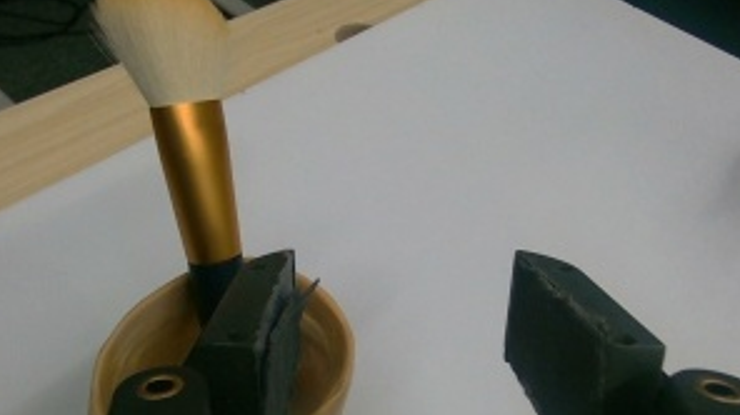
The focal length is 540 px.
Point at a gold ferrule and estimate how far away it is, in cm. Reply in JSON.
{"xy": [191, 123], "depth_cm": 14.0}
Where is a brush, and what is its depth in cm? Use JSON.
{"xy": [163, 28], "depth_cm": 12.7}
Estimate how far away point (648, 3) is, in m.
0.561
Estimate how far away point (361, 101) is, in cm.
37.0
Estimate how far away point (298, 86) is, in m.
0.368
